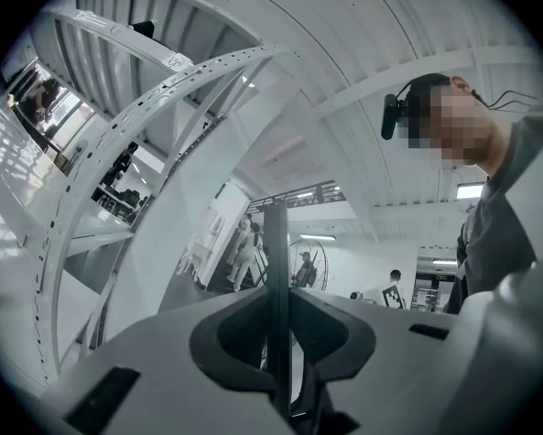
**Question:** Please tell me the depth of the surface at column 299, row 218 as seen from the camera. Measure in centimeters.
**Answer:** 353.6 cm

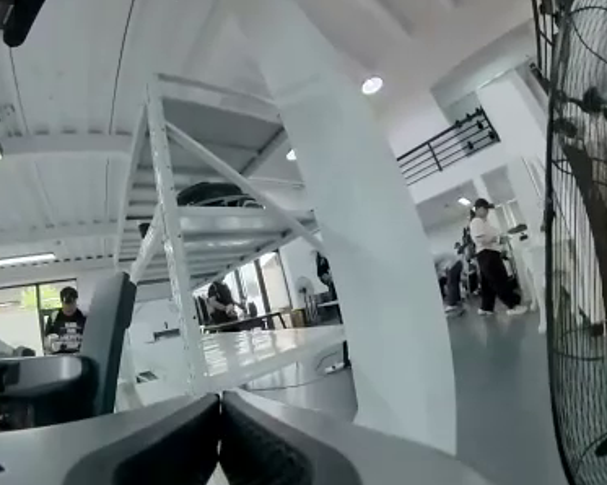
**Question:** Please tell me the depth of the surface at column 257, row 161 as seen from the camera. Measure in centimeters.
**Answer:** 120.4 cm

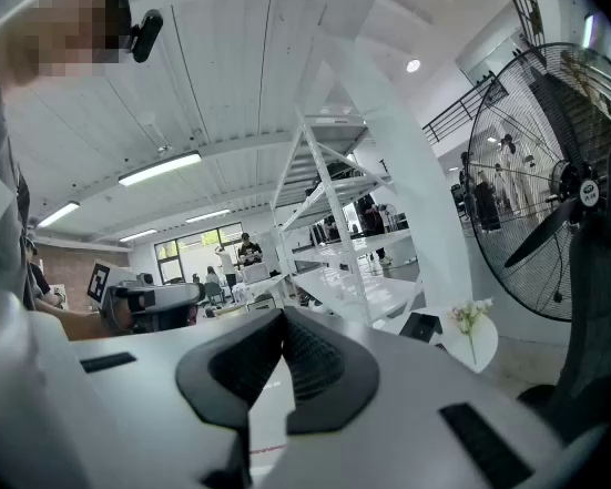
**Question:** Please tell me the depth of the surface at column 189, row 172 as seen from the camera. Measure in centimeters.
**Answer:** 249.6 cm

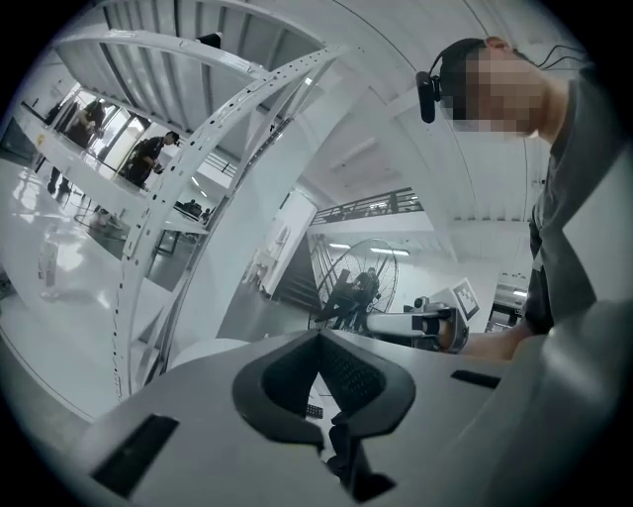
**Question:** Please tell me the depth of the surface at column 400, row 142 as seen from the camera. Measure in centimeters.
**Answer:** 125.4 cm

